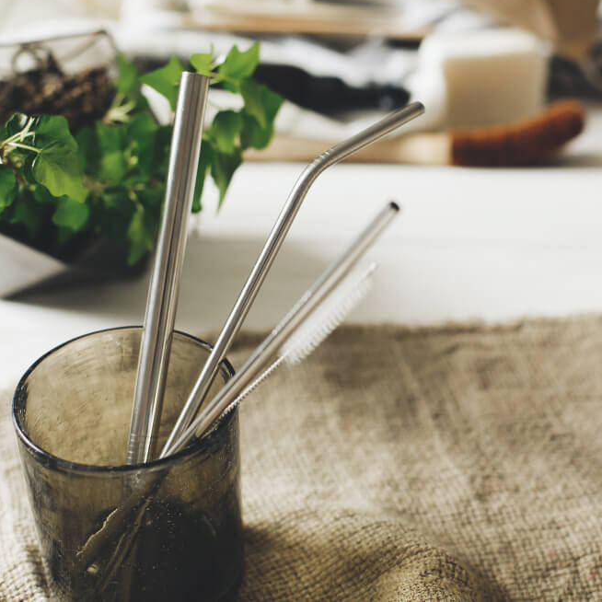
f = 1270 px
The 3D distance between the glass rim seen at (x=118, y=467) and the stainless steel straw seen at (x=167, y=269) comes to 3 inches.
The camera sees the stainless steel straw seen at (x=167, y=269) at a depth of 18 inches.
Out of the wooden handle brush seen at (x=455, y=143) and the glass rim, closest to the camera is the glass rim.
The camera sees the point at (x=98, y=486) at a depth of 18 inches.
The point at (x=560, y=282) sits deeper in the scene than the point at (x=236, y=135), by 4 inches.
The camera is separated from the point at (x=330, y=434) by 23 inches.
